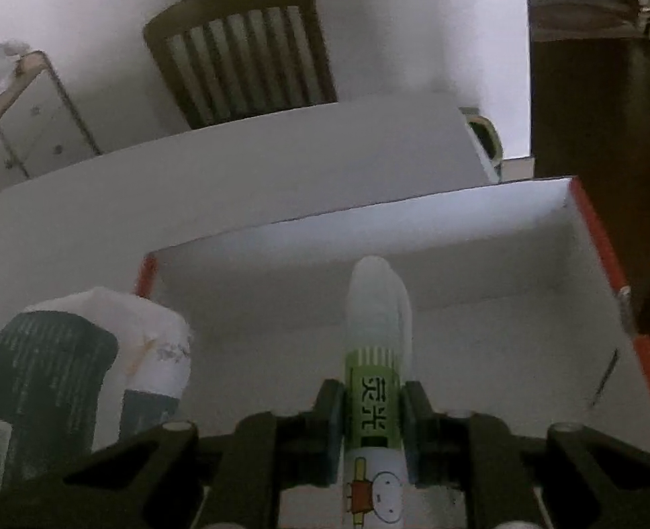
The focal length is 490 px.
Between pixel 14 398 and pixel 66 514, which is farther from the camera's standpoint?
pixel 14 398

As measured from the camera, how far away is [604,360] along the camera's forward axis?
0.818 ft

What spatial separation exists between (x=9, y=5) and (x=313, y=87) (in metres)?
0.921

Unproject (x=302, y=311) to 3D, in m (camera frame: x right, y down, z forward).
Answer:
(-0.017, 0.035, 0.373)

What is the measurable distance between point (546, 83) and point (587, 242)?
1.904 metres

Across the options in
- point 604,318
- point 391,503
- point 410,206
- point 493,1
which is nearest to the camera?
point 391,503

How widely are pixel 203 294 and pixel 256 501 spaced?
0.302 metres

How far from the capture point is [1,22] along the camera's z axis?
109.3cm

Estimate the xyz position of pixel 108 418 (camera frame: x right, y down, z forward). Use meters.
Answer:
(-0.077, 0.053, 0.158)

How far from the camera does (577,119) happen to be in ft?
5.391

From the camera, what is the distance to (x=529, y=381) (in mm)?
309

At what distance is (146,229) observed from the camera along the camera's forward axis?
1.759 ft

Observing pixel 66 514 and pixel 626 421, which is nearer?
pixel 66 514

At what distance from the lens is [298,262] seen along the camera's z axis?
33.7 centimetres

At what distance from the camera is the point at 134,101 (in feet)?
4.372

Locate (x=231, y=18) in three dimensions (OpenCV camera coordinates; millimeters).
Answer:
(-244, -610, 1131)

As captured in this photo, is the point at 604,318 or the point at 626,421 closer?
the point at 626,421

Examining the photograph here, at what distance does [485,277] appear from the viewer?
1.128 feet

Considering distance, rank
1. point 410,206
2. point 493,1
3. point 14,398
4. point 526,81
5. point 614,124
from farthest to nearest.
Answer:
point 614,124 → point 526,81 → point 493,1 → point 410,206 → point 14,398

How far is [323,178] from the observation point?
0.513m

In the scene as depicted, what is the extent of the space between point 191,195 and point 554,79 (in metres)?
1.841

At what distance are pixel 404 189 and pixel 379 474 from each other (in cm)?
37.4

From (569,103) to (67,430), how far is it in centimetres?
200.1
